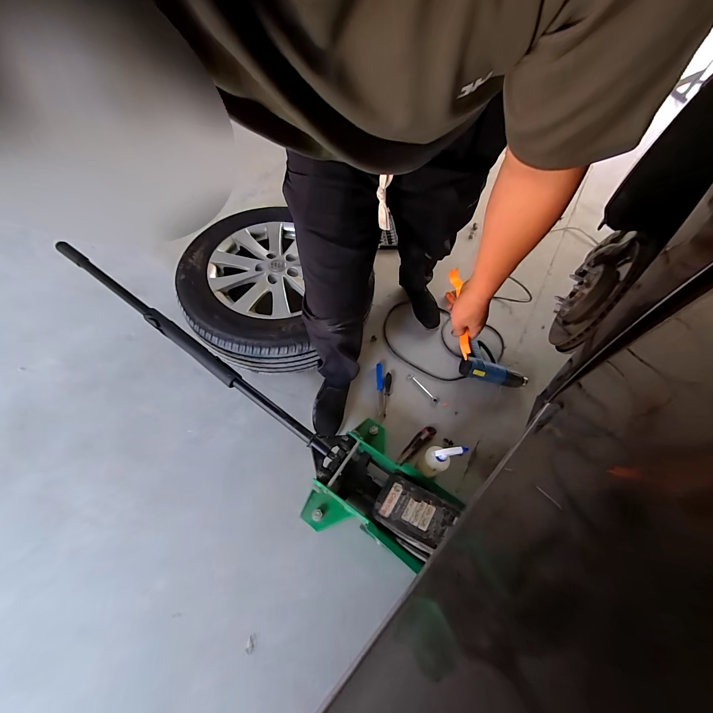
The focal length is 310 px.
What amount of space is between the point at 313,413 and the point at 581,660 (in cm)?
85.1

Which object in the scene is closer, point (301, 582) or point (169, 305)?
point (301, 582)

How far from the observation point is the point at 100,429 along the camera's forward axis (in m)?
1.062

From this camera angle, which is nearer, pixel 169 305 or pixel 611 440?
pixel 611 440

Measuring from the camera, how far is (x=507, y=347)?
1.309 meters

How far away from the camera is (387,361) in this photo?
3.923 ft

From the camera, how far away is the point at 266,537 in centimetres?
89.7

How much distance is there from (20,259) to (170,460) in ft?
3.202

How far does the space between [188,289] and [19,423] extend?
71.7cm

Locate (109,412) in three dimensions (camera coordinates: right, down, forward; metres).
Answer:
(-0.882, 0.202, 1.096)

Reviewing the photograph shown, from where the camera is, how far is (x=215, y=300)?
1.017 metres

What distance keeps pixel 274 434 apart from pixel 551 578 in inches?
33.07

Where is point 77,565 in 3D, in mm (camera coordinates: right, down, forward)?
(-774, 580, 851)

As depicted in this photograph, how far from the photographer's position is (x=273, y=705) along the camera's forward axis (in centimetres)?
68.1

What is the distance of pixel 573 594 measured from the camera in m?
0.692

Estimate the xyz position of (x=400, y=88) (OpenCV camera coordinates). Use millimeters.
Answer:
(30, -182, 209)

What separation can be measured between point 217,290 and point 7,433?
81.0 centimetres

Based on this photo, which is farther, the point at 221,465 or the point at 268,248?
the point at 268,248

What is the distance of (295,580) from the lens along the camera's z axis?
2.774 feet

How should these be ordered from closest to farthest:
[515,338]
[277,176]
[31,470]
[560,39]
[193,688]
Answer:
[560,39]
[193,688]
[31,470]
[515,338]
[277,176]

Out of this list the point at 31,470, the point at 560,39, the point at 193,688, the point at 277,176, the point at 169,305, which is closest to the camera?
the point at 560,39

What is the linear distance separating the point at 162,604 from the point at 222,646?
19.7 centimetres

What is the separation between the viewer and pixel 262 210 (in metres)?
1.266
